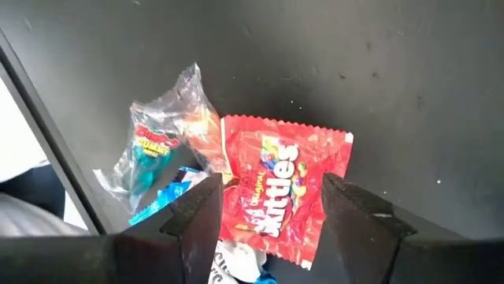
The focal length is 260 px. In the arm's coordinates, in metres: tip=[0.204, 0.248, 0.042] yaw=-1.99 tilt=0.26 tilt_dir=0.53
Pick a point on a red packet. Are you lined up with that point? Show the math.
Red packet: pixel (276, 185)
Spot straight below the gripper: (281, 167)
Error right in the image ≈ -0.002 m
Error up in the image ≈ -0.010 m
Image right, in the arm's axes = (cos(yaw), sin(yaw)) = (cos(-1.99), sin(-1.99)) = (-0.407, -0.913)
Image up, in the arm's axes = (-sin(yaw), cos(yaw)) = (0.913, -0.407)
Move = error right × image right + error up × image up = -0.002 × (-0.407, -0.913) + (-0.010) × (0.913, -0.407) = (-0.008, 0.006) m
Target = tip + move = (0.204, 0.248) + (-0.008, 0.006) = (0.196, 0.254) m
Distance to move = √((-0.008)² + 0.006²) = 0.010 m
Lined up (within 0.02 m)? 0.010 < 0.02, so yes
